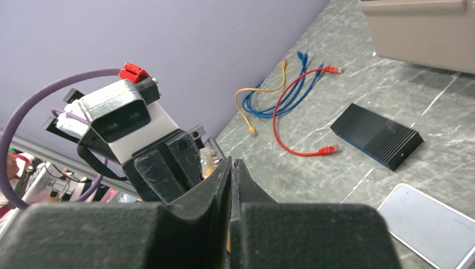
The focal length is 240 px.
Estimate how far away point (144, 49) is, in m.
0.685
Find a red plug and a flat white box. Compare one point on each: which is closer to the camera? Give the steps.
Red plug: pixel (330, 149), depth ≈ 47.3 cm
Flat white box: pixel (431, 223), depth ≈ 29.6 cm
Comparison: 29.6 < 47.3
Closer: flat white box
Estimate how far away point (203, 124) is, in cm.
84.0
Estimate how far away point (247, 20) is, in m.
0.756
